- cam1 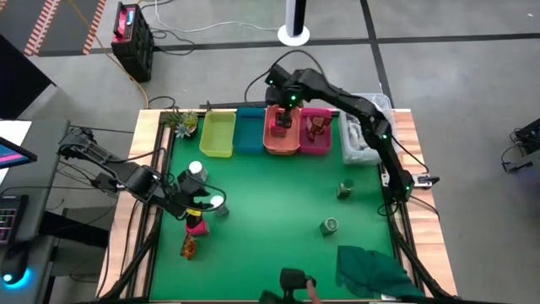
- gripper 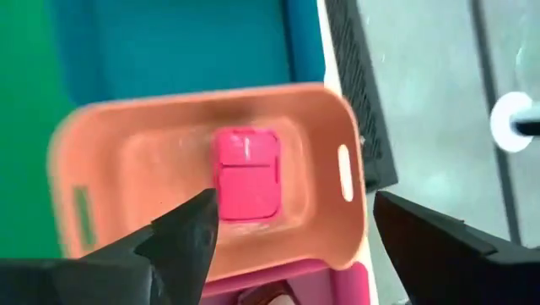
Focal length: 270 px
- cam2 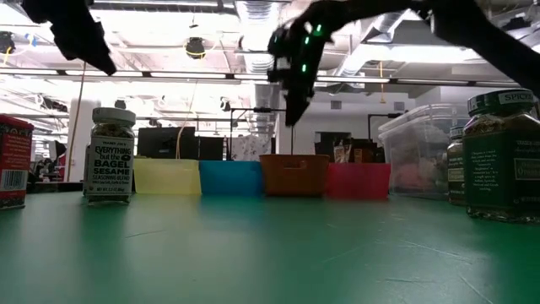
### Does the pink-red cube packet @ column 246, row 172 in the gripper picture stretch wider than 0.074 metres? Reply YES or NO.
NO.

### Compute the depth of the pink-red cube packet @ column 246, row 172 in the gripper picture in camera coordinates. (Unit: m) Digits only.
0.185

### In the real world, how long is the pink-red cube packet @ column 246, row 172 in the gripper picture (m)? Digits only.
0.064

